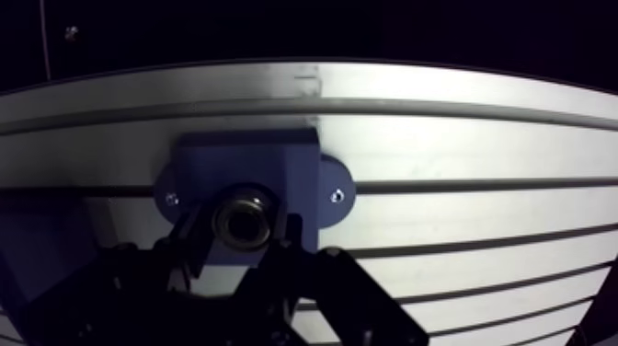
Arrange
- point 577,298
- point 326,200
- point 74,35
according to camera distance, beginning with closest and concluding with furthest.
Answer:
1. point 326,200
2. point 577,298
3. point 74,35

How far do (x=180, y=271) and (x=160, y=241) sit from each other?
0.015 m

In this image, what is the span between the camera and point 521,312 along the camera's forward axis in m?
0.280

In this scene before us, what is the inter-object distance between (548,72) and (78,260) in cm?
33.6

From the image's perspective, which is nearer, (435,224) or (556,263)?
(435,224)

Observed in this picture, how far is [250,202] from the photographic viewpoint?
17.1cm

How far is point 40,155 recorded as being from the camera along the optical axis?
0.621ft

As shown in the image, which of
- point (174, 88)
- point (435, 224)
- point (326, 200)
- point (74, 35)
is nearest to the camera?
point (174, 88)

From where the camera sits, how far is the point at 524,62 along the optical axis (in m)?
0.180

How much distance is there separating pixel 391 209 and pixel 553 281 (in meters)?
0.203

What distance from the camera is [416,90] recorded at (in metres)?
0.185

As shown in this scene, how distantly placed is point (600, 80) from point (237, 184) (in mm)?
273

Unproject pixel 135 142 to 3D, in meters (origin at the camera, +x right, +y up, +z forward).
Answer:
(-0.100, 0.024, 0.191)

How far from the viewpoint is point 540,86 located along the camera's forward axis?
0.184 m

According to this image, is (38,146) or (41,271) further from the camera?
(41,271)

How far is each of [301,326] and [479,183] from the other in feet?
0.561

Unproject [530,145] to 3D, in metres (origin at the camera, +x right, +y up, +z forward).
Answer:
(0.152, 0.025, 0.202)

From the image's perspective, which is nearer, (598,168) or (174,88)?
(174,88)

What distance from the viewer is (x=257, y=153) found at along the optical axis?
172mm

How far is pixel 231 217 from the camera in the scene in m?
0.173

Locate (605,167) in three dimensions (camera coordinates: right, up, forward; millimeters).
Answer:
(248, 13, 212)

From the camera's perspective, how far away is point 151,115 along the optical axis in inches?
7.45

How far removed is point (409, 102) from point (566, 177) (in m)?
0.147
